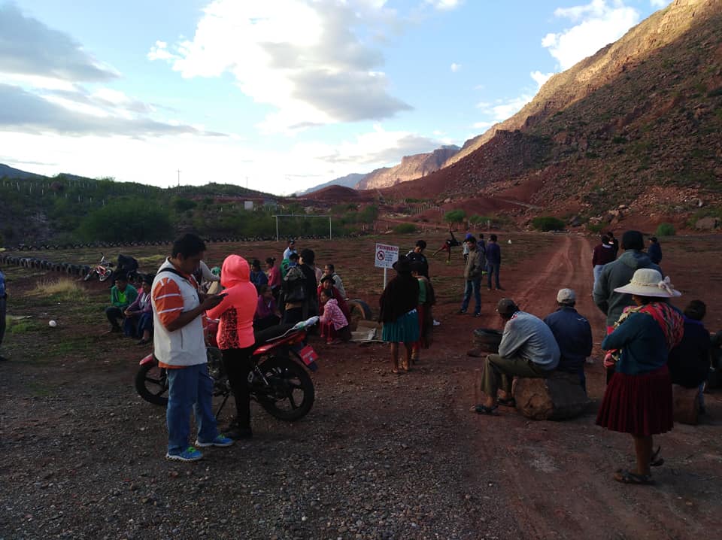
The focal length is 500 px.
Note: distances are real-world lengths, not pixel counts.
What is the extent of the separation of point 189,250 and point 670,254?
84.5 ft

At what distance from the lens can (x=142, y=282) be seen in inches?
363

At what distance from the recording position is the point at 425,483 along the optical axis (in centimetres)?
385

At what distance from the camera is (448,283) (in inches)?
623

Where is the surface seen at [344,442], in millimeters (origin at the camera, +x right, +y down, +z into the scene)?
(-148, 1581, 4609)

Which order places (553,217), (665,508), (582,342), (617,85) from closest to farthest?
(665,508) < (582,342) < (553,217) < (617,85)

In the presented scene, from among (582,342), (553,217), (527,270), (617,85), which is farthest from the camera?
(617,85)

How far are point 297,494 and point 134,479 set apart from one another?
1.31 metres

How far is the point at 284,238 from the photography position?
131 ft

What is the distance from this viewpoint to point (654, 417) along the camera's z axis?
3.65 meters

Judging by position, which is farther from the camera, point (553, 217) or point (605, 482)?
point (553, 217)

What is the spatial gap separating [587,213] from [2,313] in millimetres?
48847

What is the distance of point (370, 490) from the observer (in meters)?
3.76

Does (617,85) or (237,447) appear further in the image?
(617,85)

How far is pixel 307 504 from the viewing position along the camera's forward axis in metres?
3.57

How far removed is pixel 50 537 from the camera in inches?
124

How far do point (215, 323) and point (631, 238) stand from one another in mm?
5279

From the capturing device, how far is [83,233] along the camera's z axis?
129 ft

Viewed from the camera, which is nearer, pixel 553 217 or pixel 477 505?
pixel 477 505

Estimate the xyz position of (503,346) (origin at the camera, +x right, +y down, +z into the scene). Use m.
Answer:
(1.50, 0.80, 5.29)

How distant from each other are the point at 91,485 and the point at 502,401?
4.02 meters

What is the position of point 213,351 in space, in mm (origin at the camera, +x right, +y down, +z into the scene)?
(-1682, 929, 5727)

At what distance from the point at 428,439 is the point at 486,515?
4.15 feet
